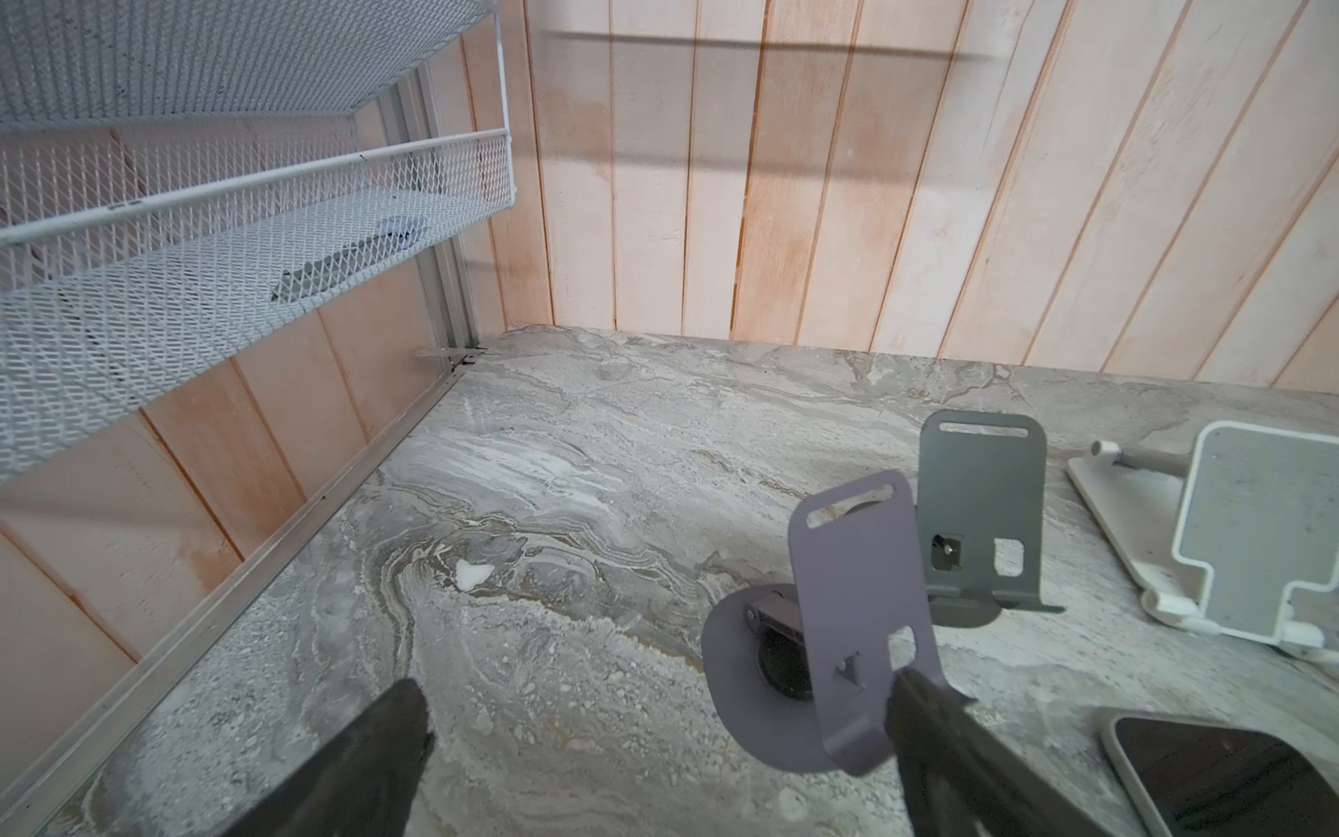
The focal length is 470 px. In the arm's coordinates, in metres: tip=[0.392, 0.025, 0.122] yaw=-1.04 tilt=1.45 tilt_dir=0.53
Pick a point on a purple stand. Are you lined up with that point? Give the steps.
Purple stand: pixel (855, 616)
Spot straight below the gripper: below the image
Gap right in the image ≈ 0.072 m
Gap up in the image ≈ 0.053 m
Image right, in the arm's axes = (cos(yaw), sin(yaw)) = (cos(-1.04), sin(-1.04)) = (0.506, -0.862)
Image up, in the arm's axes = (-sin(yaw), cos(yaw)) = (0.862, 0.506)
Move = gap right × image right + gap up × image up = 0.072 × (0.506, -0.862) + 0.053 × (0.862, 0.506) = (0.082, -0.035) m
New position = tip + move = (0.392, 0.025) + (0.082, -0.035) = (0.474, -0.010) m
Distance to move = √(0.082² + (-0.035)²) = 0.089 m
Lined up (within 0.02 m)? 0.089 ≥ 0.02, so no
